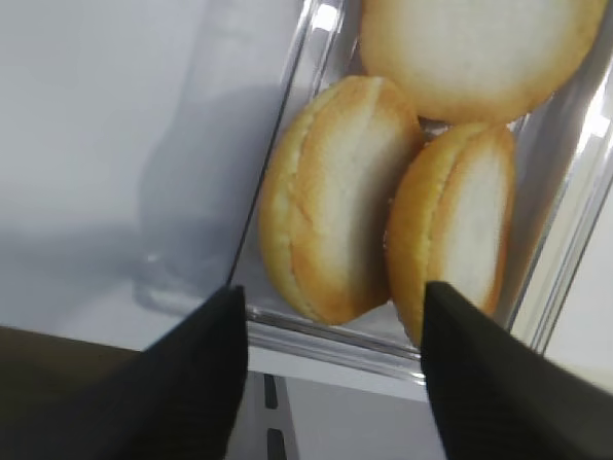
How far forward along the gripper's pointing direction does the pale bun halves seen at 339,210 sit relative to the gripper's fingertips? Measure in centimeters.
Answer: 6.1 centimeters
